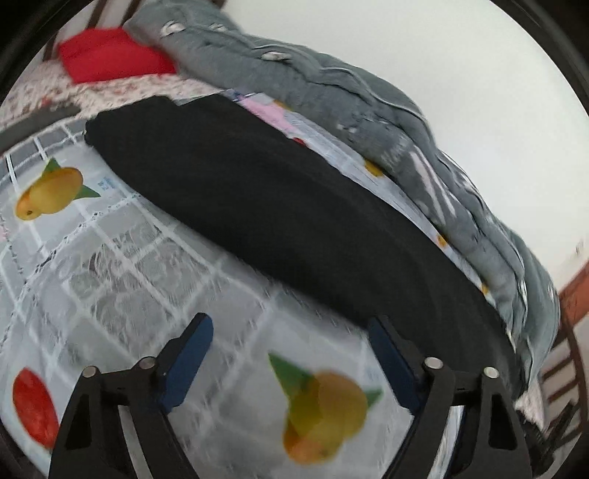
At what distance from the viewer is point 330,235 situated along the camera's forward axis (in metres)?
0.191

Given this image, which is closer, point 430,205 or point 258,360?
point 258,360

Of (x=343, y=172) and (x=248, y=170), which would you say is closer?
(x=248, y=170)

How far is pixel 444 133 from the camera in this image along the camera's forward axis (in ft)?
1.874

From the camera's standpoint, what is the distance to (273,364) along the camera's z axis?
0.120 m

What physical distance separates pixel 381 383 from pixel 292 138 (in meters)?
0.392

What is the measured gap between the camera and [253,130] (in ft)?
0.923

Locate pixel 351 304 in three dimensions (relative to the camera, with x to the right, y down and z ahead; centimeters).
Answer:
(4.5, 3.7, 16.5)

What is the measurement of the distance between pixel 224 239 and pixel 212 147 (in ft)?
0.335

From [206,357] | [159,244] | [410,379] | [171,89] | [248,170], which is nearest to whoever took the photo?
[410,379]

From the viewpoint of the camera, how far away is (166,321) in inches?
4.10

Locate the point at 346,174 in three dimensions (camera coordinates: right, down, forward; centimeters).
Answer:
(10.1, -15.0, 39.5)

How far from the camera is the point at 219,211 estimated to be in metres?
0.155

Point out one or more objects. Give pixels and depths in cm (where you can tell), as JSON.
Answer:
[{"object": "fruit-print cover", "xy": [122, 280], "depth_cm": 10.1}, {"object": "red pillow", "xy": [110, 55]}, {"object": "rolled grey quilt", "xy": [331, 96], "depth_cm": 42.2}]

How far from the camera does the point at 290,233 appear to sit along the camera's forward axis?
0.171 m

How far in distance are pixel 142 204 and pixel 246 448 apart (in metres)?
0.168

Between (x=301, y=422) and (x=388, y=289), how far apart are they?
0.136 metres

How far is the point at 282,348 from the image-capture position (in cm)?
12.9
